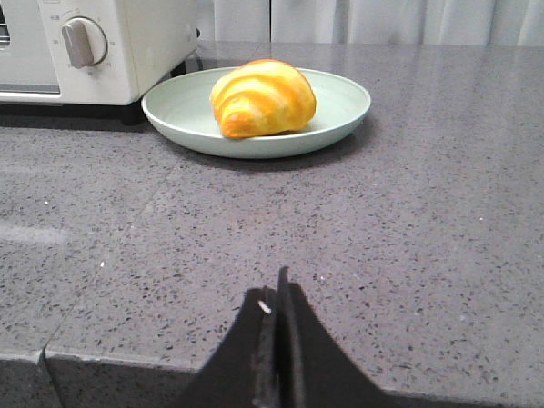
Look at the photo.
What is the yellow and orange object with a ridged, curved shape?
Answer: It looks like a croissant, possibly a toy one.
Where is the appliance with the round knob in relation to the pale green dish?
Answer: The appliance is next to the dish, on its left.
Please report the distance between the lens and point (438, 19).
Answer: The camera is 27 in from point (438, 19).
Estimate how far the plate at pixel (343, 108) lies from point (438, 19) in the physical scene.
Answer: The distance is about 15 in.
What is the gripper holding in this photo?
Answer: The gripper does not appear to be holding anything.
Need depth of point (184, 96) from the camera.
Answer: 17 in, roughly.
